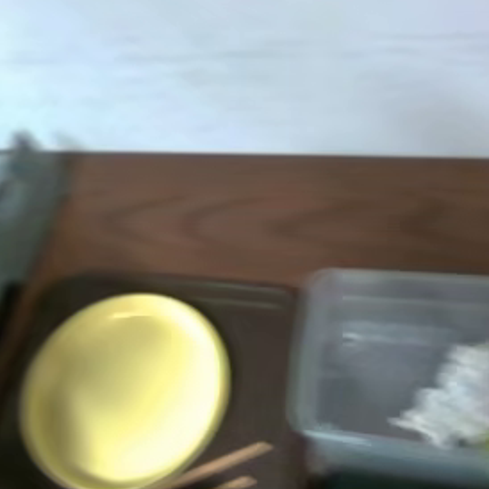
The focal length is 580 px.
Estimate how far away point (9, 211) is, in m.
0.618
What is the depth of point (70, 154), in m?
0.750
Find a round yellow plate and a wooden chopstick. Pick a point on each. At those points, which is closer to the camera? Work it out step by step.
Round yellow plate: at (127, 373), depth ≈ 54.6 cm
Wooden chopstick: at (257, 448), depth ≈ 48.4 cm
Depths: 48.4 < 54.6
Closer: wooden chopstick
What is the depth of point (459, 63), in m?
0.533
